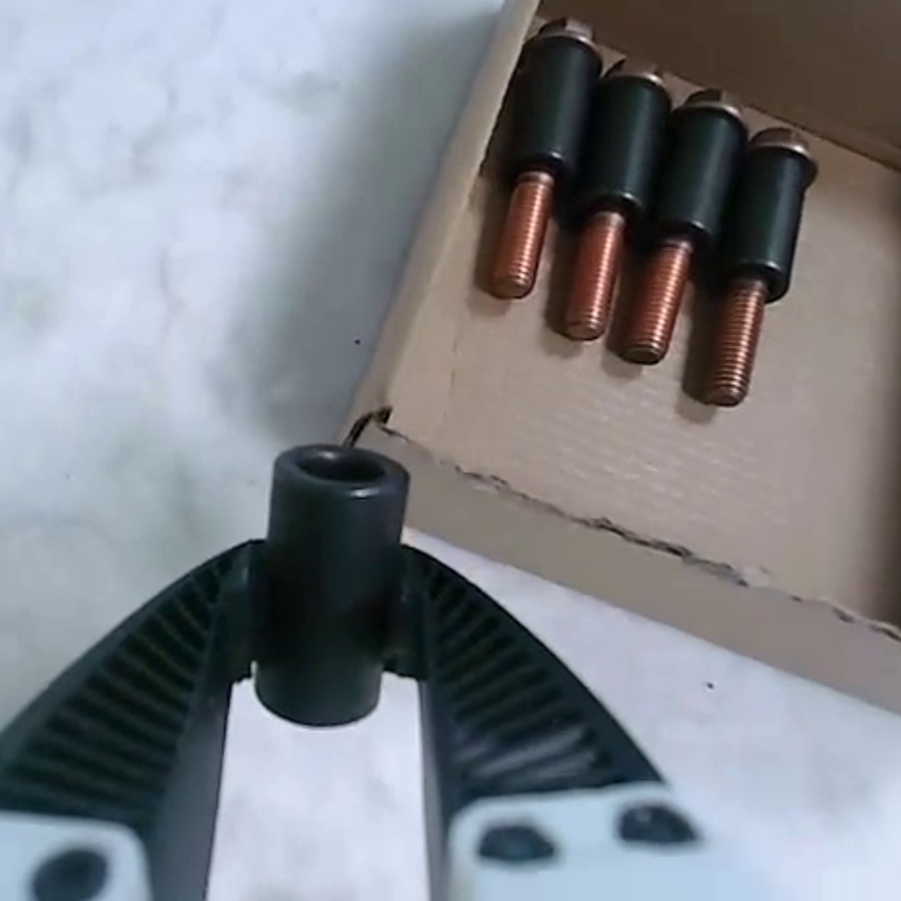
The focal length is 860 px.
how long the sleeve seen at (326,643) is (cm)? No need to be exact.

4 cm

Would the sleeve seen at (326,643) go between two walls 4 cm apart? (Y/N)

Y

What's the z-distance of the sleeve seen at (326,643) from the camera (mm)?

123 mm

